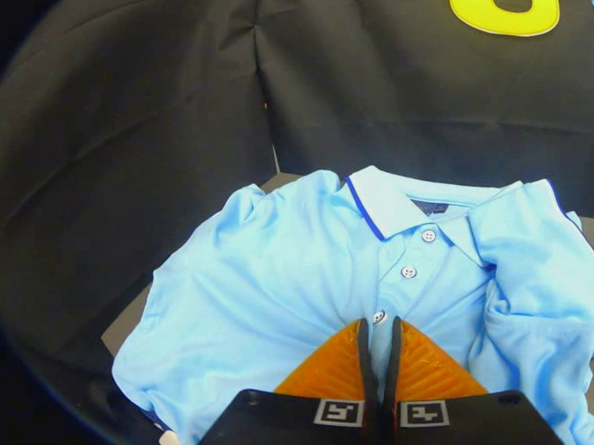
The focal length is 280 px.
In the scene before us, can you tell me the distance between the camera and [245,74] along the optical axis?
0.610 metres

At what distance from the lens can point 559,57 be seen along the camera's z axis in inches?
12.54

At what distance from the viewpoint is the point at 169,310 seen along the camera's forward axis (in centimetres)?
20.0

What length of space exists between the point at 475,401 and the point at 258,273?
0.583 feet

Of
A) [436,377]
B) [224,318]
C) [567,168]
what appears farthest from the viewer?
[567,168]

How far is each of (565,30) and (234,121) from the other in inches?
33.77

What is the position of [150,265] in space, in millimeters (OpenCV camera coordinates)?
(-421, 134, 709)

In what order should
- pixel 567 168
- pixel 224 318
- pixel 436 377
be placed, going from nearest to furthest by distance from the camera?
pixel 436 377
pixel 224 318
pixel 567 168

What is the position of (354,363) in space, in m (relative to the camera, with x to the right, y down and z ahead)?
(0.018, 0.065, 0.100)

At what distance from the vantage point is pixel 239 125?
2.193 ft

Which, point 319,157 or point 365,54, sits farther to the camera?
point 319,157

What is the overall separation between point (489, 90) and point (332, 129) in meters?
0.411

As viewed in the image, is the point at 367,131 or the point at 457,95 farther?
the point at 367,131

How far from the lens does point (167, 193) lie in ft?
2.185

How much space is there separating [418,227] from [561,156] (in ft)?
2.061

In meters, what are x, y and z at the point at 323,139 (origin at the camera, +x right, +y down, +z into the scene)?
(0.061, -0.245, 0.705)

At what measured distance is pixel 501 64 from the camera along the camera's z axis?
16.68 inches

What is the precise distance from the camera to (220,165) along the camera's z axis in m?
0.697

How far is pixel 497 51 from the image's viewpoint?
409 mm

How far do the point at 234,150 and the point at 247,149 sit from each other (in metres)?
0.035

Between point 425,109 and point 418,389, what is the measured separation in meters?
0.686

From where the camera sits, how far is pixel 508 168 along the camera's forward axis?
1.846 ft
